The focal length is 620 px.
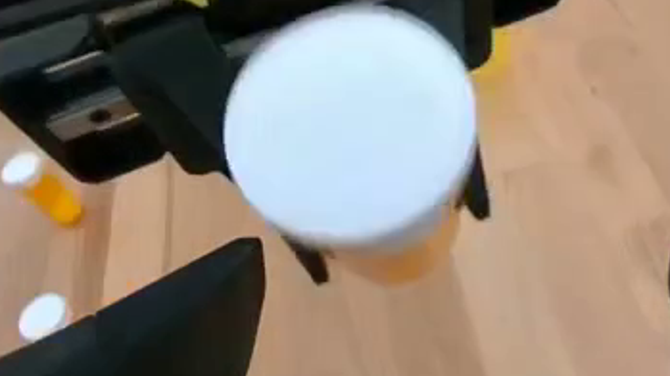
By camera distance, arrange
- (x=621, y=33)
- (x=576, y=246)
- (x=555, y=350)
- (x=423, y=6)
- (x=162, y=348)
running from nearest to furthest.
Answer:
(x=162, y=348) < (x=423, y=6) < (x=555, y=350) < (x=576, y=246) < (x=621, y=33)

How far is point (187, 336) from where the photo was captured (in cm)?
8.2

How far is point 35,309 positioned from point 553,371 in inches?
11.39

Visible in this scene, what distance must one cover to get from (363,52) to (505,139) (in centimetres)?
34.0

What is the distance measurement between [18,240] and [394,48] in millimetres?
457

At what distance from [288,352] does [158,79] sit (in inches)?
9.80

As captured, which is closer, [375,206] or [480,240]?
[375,206]

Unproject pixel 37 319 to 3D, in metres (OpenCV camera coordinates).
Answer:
(-0.162, 0.072, 0.366)

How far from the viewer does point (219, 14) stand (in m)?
0.187

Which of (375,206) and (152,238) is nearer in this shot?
(375,206)

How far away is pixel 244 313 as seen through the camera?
10.0cm

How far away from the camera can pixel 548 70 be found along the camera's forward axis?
45.5 cm

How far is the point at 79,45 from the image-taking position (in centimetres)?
17.4

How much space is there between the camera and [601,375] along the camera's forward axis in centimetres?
32.4

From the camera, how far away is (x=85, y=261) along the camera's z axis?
0.463 meters

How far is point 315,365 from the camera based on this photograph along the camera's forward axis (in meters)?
0.372

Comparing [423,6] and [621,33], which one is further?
[621,33]

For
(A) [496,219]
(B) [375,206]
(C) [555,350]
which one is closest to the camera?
(B) [375,206]

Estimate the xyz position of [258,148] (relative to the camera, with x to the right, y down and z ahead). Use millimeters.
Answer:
(-13, -7, 107)

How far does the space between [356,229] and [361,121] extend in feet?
0.060

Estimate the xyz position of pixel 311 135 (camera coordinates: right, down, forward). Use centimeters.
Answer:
(-0.4, -0.9, 10.7)

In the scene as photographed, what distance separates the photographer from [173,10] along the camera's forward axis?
0.179 meters

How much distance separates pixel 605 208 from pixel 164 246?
0.300 metres
